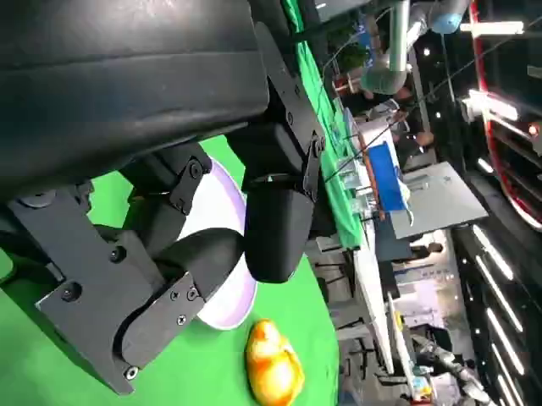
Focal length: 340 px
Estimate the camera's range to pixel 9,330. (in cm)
Roughly 17.3 cm from the viewpoint.
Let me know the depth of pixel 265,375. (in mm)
Close to 371 mm.
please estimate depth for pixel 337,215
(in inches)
53.7 in, roughly.
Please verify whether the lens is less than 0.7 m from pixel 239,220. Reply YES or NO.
YES
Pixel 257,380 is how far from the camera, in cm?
It's roughly 37.1 cm from the lens.
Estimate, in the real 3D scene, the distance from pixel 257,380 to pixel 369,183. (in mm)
Just about 1165 mm.
